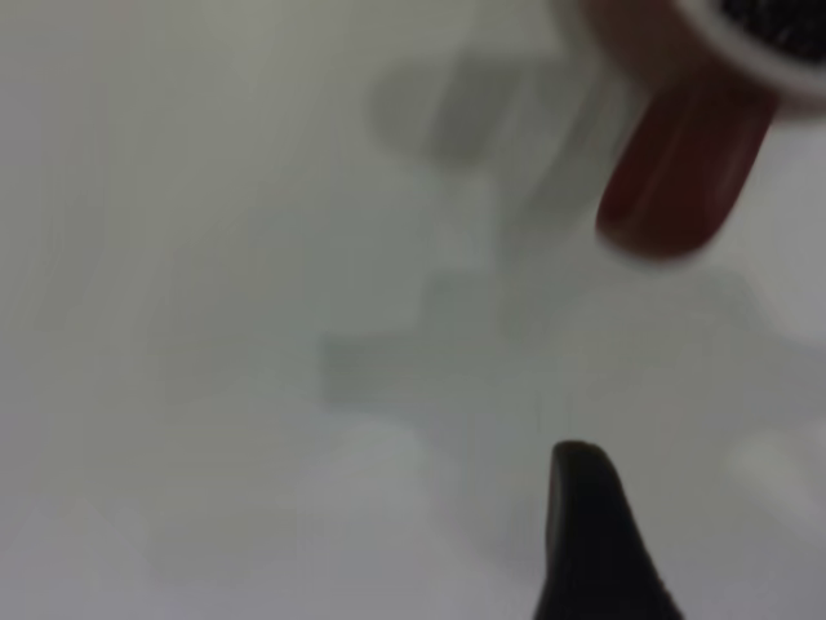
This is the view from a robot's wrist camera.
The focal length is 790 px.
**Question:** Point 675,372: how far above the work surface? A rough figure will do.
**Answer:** 0 millimeters

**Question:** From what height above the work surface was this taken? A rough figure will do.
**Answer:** 236 millimeters

